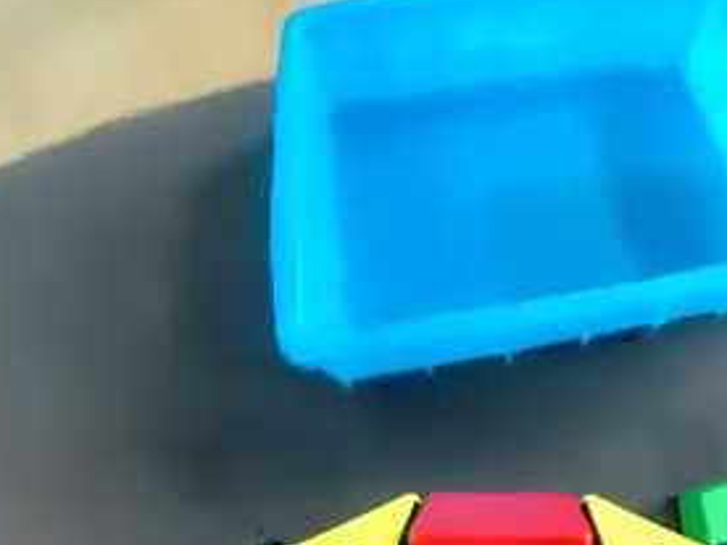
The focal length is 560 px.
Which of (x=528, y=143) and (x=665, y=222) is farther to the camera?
(x=528, y=143)

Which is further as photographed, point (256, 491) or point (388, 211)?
point (388, 211)

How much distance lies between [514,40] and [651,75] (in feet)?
0.287

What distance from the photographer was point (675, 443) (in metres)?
0.203

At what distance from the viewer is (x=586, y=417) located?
0.218 m

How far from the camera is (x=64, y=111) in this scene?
57.60 inches

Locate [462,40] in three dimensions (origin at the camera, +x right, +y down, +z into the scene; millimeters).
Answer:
(45, -117, 260)

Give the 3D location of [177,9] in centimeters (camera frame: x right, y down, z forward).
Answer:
(-61.7, -80.0, 152.5)

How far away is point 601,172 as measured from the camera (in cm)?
25.6

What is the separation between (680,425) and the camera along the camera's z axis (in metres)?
0.206

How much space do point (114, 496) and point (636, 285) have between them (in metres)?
0.256

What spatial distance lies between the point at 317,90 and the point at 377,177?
0.055m

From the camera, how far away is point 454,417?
231 millimetres

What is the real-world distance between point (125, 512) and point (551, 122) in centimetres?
29.6

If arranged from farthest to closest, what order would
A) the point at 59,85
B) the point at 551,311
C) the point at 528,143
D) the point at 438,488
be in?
1. the point at 59,85
2. the point at 528,143
3. the point at 438,488
4. the point at 551,311

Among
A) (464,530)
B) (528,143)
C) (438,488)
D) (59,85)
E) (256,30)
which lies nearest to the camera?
(464,530)

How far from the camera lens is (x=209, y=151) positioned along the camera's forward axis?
12.64 inches

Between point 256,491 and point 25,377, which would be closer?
point 256,491

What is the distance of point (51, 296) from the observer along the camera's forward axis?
0.310 meters

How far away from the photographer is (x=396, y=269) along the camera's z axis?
0.260 meters

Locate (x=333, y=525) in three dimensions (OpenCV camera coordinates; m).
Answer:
(-0.018, 0.109, 0.225)

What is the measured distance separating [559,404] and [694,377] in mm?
64

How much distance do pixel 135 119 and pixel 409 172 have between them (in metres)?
0.205
